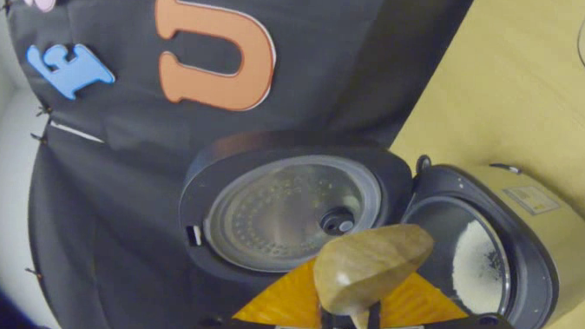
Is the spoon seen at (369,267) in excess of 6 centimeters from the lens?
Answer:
yes
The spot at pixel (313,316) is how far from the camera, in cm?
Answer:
approx. 8.1 centimeters
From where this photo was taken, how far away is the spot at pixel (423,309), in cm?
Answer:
approx. 7.7 centimeters
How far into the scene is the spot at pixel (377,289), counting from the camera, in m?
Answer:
approx. 0.084 meters
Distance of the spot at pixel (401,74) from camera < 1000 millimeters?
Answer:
yes
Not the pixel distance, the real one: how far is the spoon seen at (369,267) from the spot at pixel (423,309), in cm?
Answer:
approx. 2.7 centimeters
